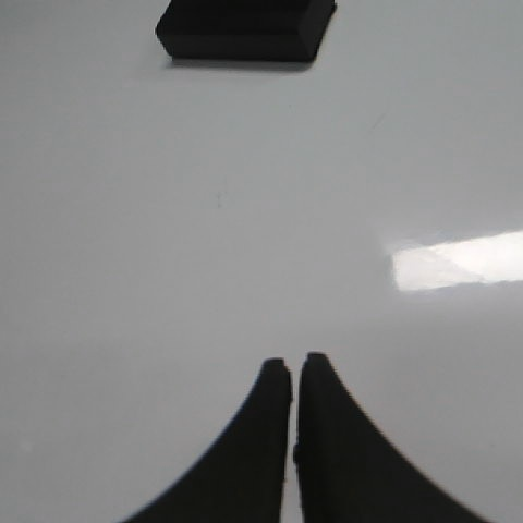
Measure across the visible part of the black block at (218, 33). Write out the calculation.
Real size ≈ 13.4 cm
Opposite edges: (155, 33), (325, 33)
Apparent size = 325 - 155 = 170 px
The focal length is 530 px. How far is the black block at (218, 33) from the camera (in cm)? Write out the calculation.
Distance = focal length × real size / apparent size = 530 × 13.4 / 170 = 41.8 cm
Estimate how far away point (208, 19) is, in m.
0.407
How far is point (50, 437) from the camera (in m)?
0.309
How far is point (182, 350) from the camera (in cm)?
30.9
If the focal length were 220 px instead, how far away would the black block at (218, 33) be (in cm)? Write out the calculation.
Distance = focal length × real size / apparent size = 220 × 13.4 / 170 = 17.3 cm
